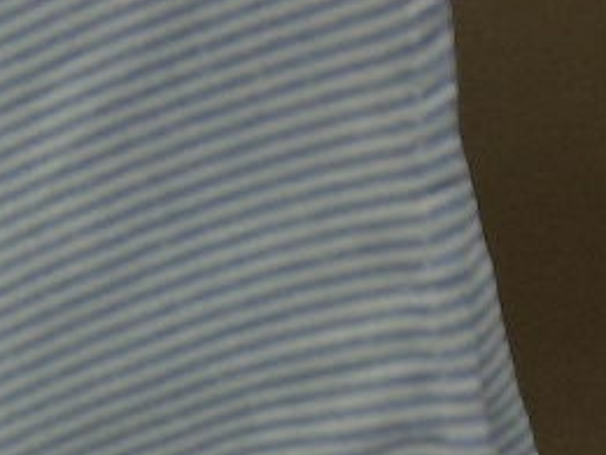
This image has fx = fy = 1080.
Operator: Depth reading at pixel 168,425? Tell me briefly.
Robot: 0.142 m from the camera.
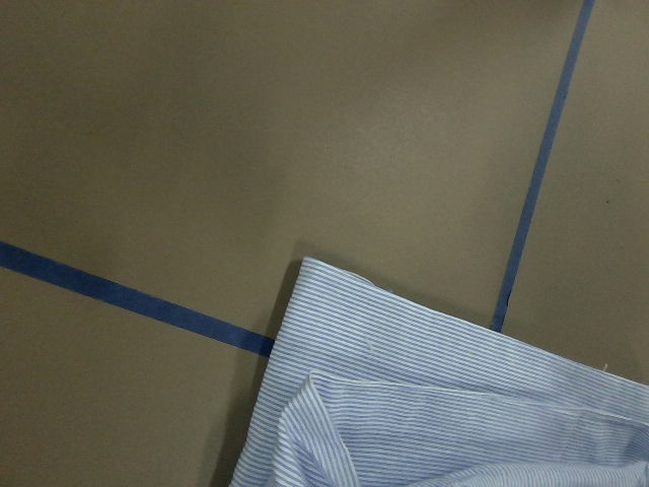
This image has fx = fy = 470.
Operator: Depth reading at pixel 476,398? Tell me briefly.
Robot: 0.294 m from the camera.
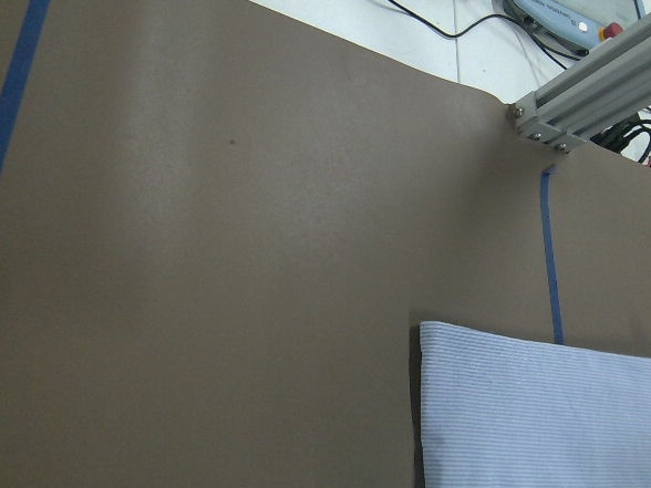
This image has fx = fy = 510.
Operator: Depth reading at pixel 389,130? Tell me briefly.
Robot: 0.391 m from the camera.
